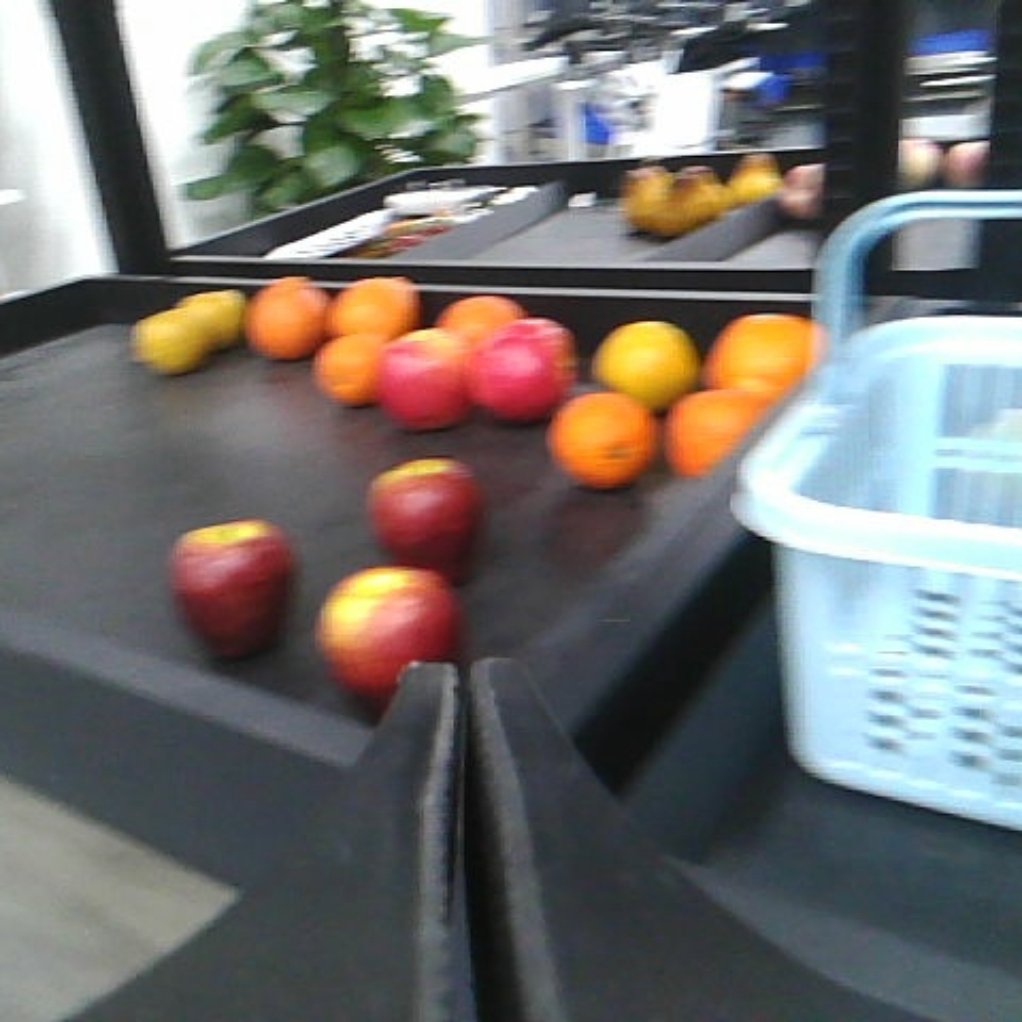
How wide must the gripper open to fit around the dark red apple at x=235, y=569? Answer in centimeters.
7 cm
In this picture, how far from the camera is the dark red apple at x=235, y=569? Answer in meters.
0.62 m
